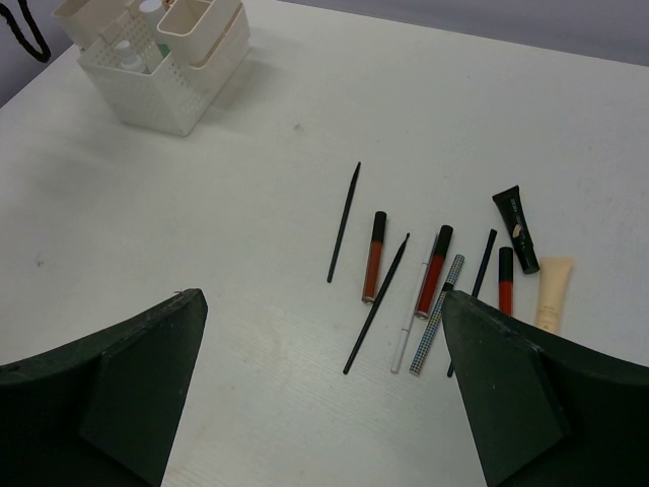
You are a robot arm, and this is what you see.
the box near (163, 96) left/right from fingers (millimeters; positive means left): +194
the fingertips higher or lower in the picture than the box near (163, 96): lower
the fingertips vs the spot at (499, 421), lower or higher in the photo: higher
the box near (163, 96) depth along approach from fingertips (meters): 0.37
